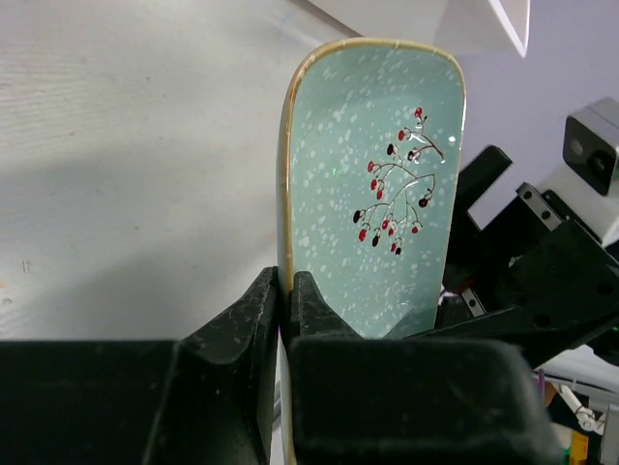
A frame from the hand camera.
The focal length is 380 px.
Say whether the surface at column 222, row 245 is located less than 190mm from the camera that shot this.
no
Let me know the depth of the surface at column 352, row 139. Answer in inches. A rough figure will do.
6in
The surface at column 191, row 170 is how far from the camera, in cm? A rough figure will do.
29cm
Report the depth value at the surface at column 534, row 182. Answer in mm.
684mm
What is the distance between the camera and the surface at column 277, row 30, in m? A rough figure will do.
0.35m
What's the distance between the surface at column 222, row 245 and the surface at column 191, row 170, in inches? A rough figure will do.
3in
